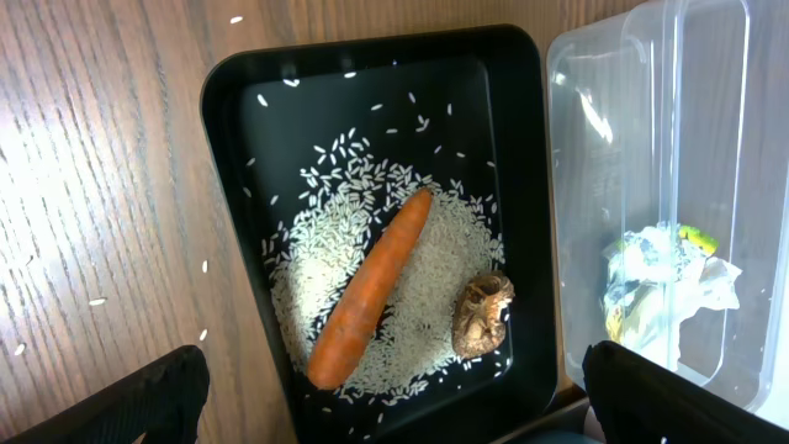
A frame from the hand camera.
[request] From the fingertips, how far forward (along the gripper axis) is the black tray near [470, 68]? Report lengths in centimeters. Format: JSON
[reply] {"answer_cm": 20}
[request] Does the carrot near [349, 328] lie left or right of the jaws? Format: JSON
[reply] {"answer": "left"}
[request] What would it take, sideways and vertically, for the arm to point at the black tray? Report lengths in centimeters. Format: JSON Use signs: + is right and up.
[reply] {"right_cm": 5, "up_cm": 5}
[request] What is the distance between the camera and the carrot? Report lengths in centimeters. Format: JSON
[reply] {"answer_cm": 23}
